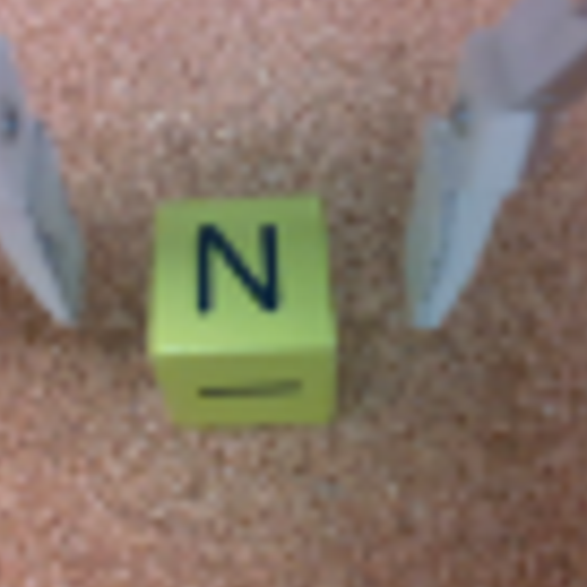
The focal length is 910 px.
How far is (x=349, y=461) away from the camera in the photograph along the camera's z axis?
189 mm

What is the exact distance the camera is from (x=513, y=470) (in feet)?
0.619

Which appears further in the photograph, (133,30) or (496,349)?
(133,30)

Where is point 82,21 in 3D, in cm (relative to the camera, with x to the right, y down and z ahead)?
(-5.9, -7.7, 25.4)

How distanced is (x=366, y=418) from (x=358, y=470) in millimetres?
12

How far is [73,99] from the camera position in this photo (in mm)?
239

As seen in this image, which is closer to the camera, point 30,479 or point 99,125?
point 30,479

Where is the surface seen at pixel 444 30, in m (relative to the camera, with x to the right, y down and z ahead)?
(0.042, -0.073, 0.253)

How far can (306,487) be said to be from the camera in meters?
0.186

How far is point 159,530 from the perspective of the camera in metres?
0.181

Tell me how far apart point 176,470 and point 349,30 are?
0.441 ft

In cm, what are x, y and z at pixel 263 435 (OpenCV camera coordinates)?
(-0.6, 3.0, 19.2)

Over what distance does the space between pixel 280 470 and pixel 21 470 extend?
0.175 ft

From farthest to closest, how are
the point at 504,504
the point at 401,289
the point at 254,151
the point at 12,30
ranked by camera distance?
the point at 12,30 > the point at 254,151 > the point at 401,289 > the point at 504,504

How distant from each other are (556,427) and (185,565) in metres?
0.082

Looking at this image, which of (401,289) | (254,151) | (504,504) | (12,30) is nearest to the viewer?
(504,504)

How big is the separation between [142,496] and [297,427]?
0.035 metres

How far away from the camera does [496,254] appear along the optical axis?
0.707 ft

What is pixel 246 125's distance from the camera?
23.5cm

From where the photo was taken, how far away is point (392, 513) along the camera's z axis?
0.184 m

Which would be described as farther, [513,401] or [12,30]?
[12,30]

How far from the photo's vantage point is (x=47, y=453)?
0.621 feet

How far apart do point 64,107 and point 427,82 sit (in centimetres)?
9.6
